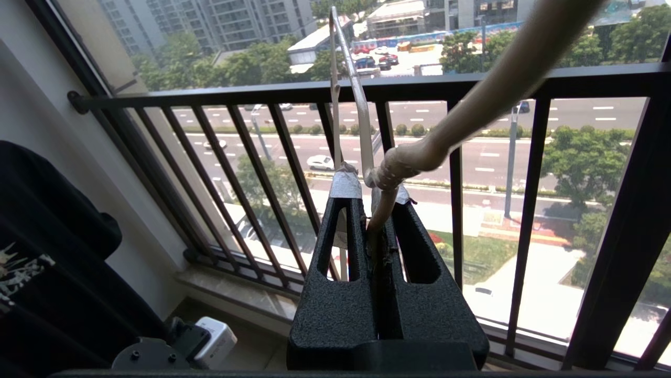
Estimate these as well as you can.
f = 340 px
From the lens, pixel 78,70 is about 0.990 m away.
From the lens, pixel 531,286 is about 0.777 m away.
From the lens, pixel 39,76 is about 0.919 m away.
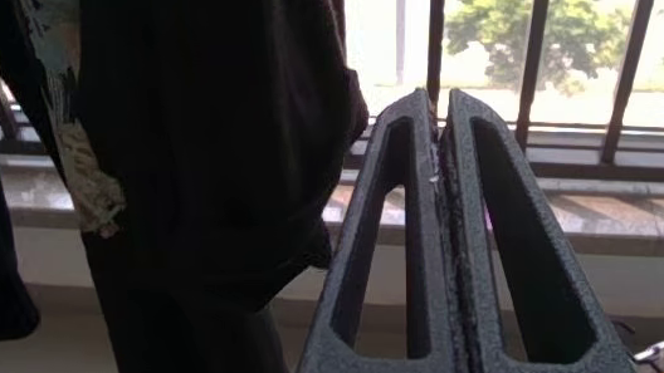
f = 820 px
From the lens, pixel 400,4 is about 1.069 m away.
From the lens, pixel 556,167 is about 1.185 m away.
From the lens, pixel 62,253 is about 1.335 m away.
